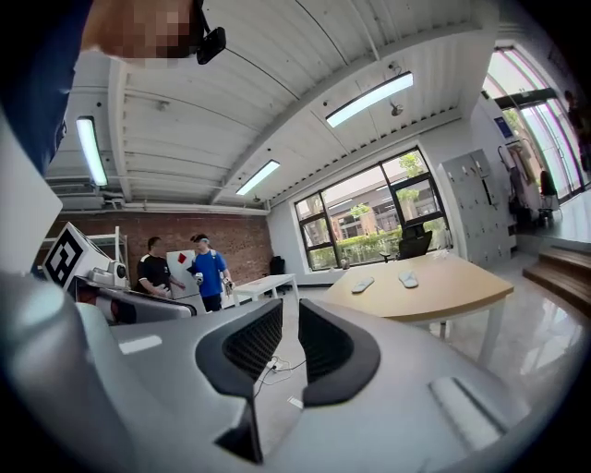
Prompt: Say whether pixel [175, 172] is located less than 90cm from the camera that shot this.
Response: no

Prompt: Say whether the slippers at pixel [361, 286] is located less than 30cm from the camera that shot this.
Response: no

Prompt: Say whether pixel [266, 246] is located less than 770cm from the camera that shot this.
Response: yes

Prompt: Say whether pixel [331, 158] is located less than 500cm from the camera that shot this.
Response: yes

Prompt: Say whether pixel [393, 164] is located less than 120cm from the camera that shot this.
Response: no

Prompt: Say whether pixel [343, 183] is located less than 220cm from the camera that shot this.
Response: no

